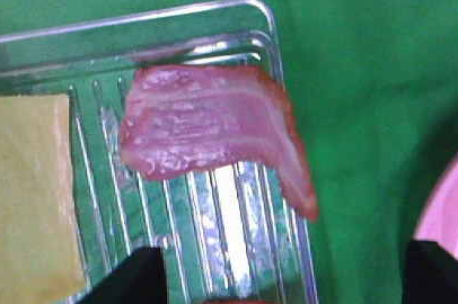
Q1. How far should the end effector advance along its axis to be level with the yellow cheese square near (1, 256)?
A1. About 3.5 inches, forward only.

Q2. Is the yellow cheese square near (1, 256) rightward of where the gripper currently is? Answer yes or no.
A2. no

